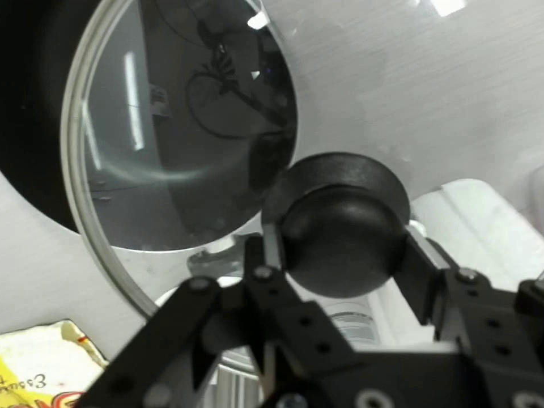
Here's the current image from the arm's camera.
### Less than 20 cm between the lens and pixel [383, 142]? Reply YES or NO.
NO

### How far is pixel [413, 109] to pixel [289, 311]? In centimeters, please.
My estimate is 37.6 cm.

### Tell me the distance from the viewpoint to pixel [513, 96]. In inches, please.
That's 16.7 in.

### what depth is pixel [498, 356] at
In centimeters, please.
It's roughly 8.7 cm from the lens.

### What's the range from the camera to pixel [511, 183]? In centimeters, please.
Its depth is about 48.8 cm.

